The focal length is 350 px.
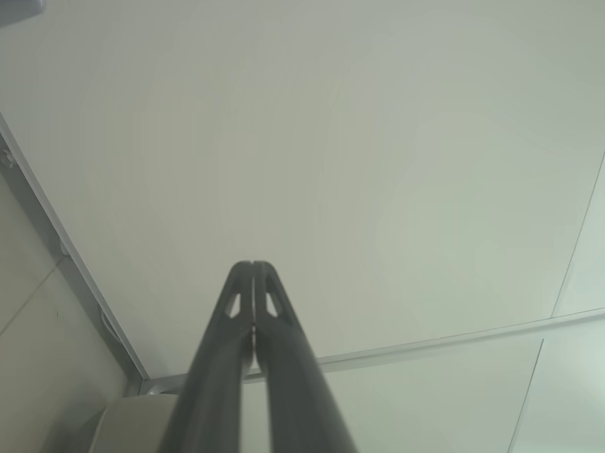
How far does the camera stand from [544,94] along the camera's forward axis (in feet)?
2.106

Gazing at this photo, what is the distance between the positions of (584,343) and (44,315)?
1.348 meters

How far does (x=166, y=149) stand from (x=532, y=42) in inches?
25.14

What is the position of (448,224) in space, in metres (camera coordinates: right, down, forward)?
(0.303, -0.004, 0.773)

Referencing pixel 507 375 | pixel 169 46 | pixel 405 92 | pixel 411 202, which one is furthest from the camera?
pixel 507 375

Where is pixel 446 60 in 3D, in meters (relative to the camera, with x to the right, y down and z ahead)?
(0.233, -0.271, 0.590)

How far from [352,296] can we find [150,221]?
19.57 inches

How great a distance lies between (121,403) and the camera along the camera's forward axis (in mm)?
636

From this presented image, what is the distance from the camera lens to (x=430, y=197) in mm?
730

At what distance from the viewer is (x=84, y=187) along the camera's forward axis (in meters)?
0.622

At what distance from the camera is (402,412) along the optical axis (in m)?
1.112

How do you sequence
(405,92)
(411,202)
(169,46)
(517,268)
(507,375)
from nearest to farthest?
(169,46) → (405,92) → (411,202) → (517,268) → (507,375)

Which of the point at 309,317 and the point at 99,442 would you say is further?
the point at 309,317

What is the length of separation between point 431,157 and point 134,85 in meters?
0.545

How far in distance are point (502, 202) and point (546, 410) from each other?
2.781ft

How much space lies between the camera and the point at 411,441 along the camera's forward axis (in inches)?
47.28

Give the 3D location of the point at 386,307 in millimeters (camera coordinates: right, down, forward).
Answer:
(204, 200, 893)

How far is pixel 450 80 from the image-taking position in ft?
1.994

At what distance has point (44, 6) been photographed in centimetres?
45.8

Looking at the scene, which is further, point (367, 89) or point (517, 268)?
point (517, 268)

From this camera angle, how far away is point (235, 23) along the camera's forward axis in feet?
1.692

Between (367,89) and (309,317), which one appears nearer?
(367,89)

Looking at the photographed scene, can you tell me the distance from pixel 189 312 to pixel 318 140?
0.510m
